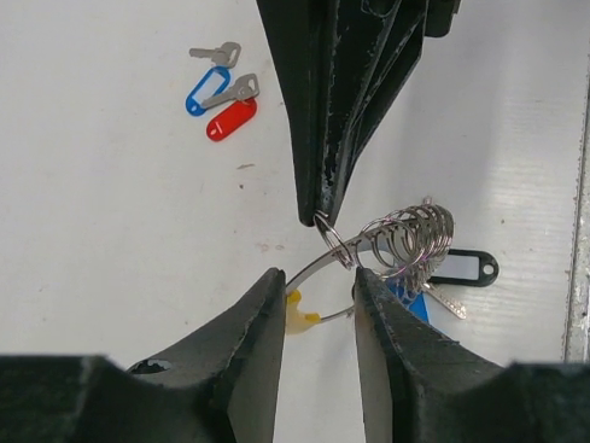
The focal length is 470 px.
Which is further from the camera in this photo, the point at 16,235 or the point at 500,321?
the point at 16,235

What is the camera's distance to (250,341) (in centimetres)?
8.9

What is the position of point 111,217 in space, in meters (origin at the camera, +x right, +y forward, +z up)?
(-0.157, 0.414, 0.003)

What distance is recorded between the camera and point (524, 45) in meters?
0.309

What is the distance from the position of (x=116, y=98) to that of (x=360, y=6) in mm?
381

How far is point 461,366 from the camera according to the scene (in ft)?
0.241

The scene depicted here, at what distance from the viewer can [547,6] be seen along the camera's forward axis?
31.0cm

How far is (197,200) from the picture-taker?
1.255 feet

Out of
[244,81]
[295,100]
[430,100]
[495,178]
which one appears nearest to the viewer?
[295,100]

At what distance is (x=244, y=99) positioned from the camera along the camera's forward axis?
0.385 metres

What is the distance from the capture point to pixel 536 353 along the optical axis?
0.263m

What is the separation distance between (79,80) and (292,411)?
0.376 meters

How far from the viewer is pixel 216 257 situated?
1.190 ft

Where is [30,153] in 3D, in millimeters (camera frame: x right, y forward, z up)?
(-259, 475, 66)

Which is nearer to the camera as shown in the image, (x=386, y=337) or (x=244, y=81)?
(x=386, y=337)

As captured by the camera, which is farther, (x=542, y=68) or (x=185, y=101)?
(x=185, y=101)

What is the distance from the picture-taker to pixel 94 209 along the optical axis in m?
0.424

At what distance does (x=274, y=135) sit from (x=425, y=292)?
16.6 centimetres

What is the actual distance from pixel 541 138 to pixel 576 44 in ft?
0.226

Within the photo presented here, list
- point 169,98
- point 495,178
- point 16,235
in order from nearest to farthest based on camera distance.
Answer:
point 495,178 → point 169,98 → point 16,235

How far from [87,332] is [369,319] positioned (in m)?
0.351

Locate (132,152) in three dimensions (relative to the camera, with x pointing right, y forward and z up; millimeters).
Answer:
(-143, 424, 61)

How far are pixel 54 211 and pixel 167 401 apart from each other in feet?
1.468
